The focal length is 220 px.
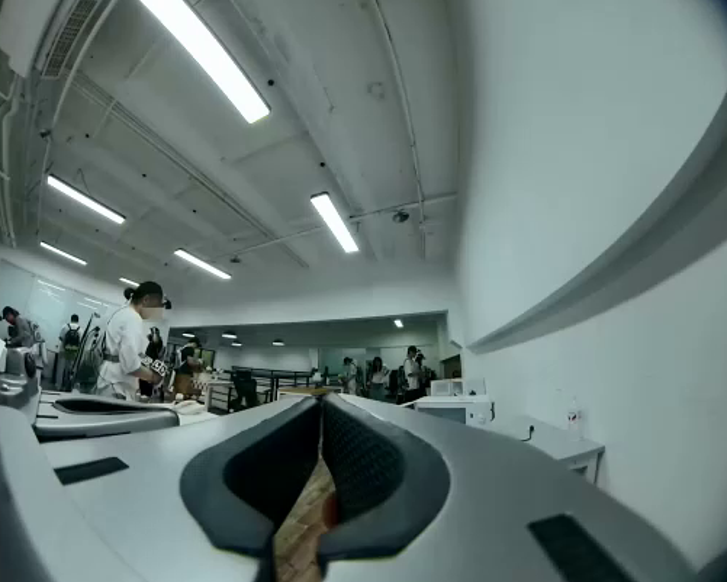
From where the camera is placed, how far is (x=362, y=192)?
8.583ft

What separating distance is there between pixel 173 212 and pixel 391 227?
370.7 cm

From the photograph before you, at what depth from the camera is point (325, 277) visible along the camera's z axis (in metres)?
4.439

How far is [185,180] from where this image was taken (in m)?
2.245

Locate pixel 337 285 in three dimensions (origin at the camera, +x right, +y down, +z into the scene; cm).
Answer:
(-51.2, -11.5, 432.0)

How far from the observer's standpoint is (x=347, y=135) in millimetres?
1904

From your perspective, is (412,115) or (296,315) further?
(296,315)

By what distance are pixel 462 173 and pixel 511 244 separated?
1125mm

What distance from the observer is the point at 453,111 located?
1559mm

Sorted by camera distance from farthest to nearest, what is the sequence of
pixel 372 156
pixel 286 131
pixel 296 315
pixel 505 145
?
1. pixel 296 315
2. pixel 372 156
3. pixel 286 131
4. pixel 505 145

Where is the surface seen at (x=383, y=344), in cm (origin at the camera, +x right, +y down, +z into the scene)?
(55.2, 141.2, 577.2)

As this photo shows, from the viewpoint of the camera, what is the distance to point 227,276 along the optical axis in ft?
11.773

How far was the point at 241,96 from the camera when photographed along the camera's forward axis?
101.3 centimetres

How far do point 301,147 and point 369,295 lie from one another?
8.913ft

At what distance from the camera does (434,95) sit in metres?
1.437

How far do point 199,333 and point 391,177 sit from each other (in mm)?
6580

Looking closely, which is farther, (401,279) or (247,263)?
(247,263)

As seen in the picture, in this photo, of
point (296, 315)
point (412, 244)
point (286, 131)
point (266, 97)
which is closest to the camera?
point (266, 97)

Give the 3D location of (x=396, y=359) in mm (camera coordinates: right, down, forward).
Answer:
(883, 1751, 5603)

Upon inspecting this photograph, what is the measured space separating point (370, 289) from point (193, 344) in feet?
11.409

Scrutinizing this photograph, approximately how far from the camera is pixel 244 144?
6.137ft

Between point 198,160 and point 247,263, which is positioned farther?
point 247,263

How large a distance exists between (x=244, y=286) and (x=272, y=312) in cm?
120.9
